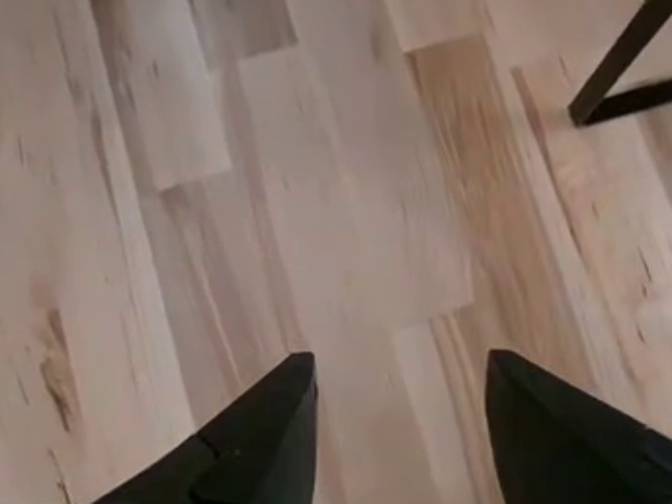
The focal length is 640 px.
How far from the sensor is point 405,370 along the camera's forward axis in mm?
263

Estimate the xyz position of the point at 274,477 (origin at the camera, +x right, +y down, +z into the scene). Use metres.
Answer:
(-0.007, 0.024, 0.068)

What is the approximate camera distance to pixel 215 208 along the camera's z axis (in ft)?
0.917

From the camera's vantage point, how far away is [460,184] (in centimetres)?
27.8

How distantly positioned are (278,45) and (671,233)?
0.194 meters

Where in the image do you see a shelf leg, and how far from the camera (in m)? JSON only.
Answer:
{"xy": [651, 16], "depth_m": 0.203}

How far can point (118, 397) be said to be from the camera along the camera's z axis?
10.44 inches

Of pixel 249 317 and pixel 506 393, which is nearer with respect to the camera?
pixel 506 393

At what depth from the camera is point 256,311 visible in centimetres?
27.0

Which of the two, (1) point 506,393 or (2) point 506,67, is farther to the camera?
(2) point 506,67

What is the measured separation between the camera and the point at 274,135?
286 mm

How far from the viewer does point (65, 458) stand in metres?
0.261

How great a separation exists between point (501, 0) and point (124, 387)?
0.793ft

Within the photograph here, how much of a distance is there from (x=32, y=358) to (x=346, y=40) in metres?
0.197

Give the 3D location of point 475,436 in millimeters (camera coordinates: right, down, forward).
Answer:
(58, 76, 258)

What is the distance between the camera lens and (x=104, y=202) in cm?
28.2

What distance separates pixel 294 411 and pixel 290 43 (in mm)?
244

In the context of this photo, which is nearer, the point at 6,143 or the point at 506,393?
the point at 506,393
